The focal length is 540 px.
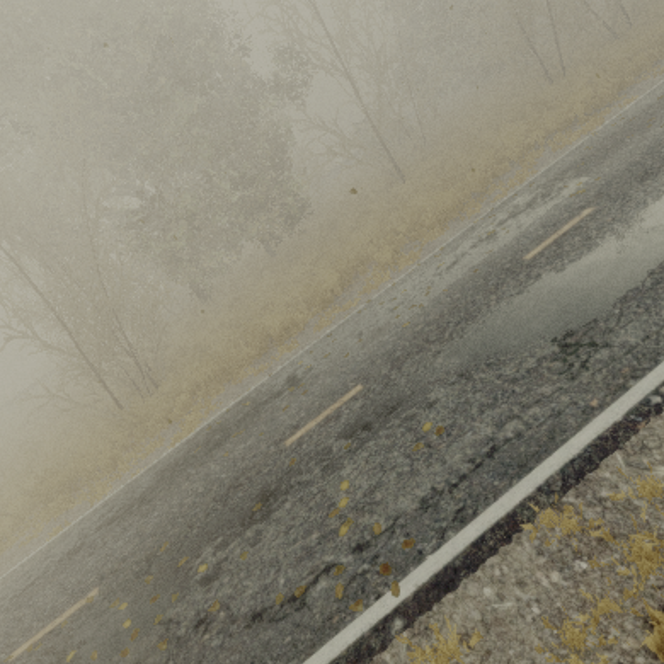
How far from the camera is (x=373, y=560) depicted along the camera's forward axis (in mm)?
5732

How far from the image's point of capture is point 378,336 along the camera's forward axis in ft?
33.6

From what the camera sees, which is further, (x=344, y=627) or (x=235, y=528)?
(x=235, y=528)

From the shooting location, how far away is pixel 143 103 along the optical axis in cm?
1713

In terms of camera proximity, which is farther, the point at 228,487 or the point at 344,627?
the point at 228,487

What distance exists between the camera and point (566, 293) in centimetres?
791

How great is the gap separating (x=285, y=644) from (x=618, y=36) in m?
24.7

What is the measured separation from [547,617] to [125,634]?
197 inches

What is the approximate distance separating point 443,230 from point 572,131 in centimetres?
485

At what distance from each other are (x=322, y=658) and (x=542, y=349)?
4.27 m

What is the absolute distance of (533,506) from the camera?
538 cm

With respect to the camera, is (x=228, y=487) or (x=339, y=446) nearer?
(x=339, y=446)

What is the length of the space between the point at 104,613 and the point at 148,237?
14.6m

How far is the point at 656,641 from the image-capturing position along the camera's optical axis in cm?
396

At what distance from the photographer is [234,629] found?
5.92 meters

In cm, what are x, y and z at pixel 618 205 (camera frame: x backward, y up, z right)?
(-929, 208, 451)

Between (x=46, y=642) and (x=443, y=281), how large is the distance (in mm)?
8698

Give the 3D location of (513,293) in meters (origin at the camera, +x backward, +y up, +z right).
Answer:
(-8.72, 0.62, 2.69)

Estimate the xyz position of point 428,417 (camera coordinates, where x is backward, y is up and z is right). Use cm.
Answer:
(-720, -105, 115)

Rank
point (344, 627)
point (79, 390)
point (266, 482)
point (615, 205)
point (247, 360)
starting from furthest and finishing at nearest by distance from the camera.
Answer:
point (79, 390) → point (247, 360) → point (615, 205) → point (266, 482) → point (344, 627)

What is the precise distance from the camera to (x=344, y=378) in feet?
31.1

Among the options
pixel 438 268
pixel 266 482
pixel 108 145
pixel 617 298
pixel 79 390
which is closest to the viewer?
pixel 617 298

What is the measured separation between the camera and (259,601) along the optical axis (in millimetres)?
6056
